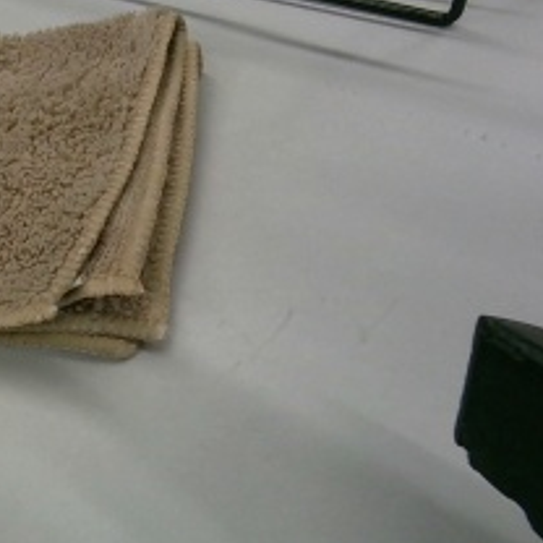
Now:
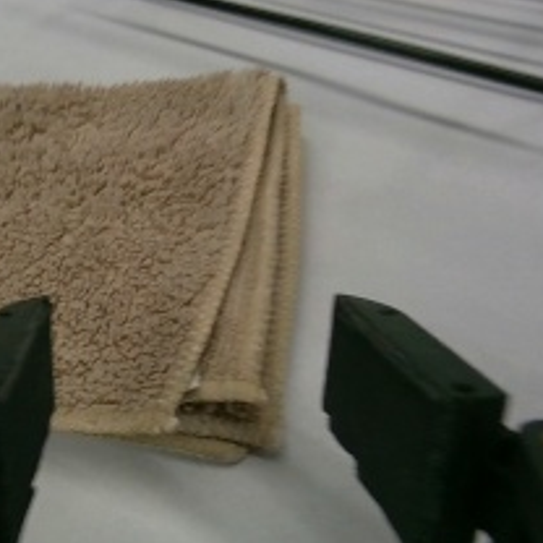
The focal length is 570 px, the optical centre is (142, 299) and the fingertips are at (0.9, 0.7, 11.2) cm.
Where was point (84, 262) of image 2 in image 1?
out of view
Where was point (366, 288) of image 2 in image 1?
[254, 203]
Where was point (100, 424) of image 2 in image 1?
out of view
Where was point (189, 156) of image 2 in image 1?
[92, 91]
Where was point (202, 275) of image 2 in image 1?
[95, 192]
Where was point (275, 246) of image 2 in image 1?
[165, 165]
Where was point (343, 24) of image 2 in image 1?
out of view
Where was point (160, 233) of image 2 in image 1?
[64, 161]
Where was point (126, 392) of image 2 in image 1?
[18, 293]
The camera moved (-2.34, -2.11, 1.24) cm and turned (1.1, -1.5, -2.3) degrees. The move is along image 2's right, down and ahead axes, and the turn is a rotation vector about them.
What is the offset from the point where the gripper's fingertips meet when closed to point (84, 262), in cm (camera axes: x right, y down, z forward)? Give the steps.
Match in image 1: out of view, so can't triangulate
Estimated depth: about 16.1 cm
Right of the camera = (x - centre x) * depth / focal length = (84 - 142) * 16.1 / 570 = -1.6 cm
Down from the camera = (y - centre y) * depth / focal length = (262 - 299) * 16.1 / 570 = -1.0 cm
From the fingertips = (right, down, depth) - fingertips = (-1.6, -1.0, 16.1) - (0.9, 0.7, 11.2) = (-2.5, -1.7, 4.9) cm
Between the fingers? no
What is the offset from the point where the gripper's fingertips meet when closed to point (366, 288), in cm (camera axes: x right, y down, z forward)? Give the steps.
Match in image 1: (254, 203)
Lens distortion: small
Corrected for the turn = (254, 203) rotated by (-1.1, 1.5, 2.3) degrees = (273, 219)
Disparity in x = 273 - 366 = -93 px
Pixels from centre = 273 - 142 = 131 px
Depth = (focal length * move right - pixels from centre * move ahead) / disparity = (570 * (-2.34) - 131 * 1.24) / (-93) = (-1333.8 - 162.44) / (-93) = -1496.24 / (-93) = 16.1 cm
Right of the camera = (x - centre x) * depth / focal length = (366 - 142) * 16.1 / 570 = 6.3 cm
Down from the camera = (y - centre y) * depth / focal length = (288 - 299) * 16.1 / 570 = -0.3 cm
From the fingertips = (right, down, depth) - fingertips = (6.3, -0.3, 16.1) - (0.9, 0.7, 11.2) = (5.4, -1.0, 4.9) cm
Between the fingers? no
